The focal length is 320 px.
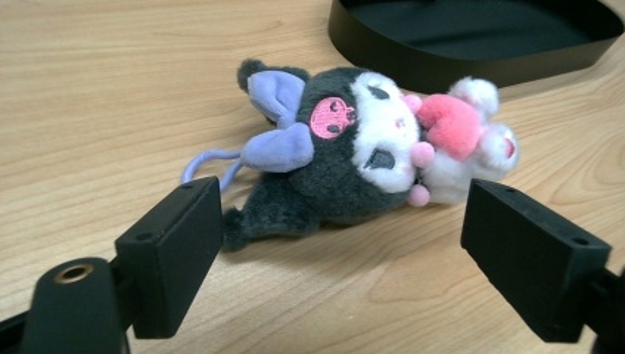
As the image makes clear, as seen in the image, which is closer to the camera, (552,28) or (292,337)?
(292,337)

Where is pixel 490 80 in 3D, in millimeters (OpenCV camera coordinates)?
(130, -71, 233)

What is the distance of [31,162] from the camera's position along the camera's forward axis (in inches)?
5.86

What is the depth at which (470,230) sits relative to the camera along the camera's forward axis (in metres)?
0.093

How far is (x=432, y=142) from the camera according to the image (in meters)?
0.132

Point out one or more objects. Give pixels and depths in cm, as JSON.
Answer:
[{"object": "plush toy", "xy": [354, 158], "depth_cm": 12.2}]

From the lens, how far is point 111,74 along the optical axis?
195 mm

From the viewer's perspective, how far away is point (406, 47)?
0.209m

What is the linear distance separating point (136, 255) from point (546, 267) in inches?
3.32

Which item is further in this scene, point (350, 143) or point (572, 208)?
point (572, 208)

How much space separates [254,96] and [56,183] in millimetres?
99

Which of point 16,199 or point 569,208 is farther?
point 569,208

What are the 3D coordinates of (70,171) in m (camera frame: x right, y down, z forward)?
(-0.114, -0.003, 0.149)

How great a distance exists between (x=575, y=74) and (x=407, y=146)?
25.9 cm

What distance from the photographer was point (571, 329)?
6.6cm

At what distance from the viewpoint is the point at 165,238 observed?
0.212 feet

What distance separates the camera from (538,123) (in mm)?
227

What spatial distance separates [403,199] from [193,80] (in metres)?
0.151
